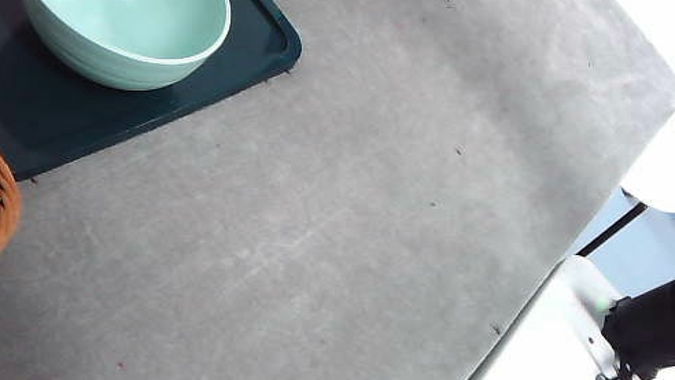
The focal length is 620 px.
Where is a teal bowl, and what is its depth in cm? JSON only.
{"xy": [132, 10], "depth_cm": 40.4}
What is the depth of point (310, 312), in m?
0.388
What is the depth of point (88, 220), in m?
0.341
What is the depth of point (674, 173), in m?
1.222
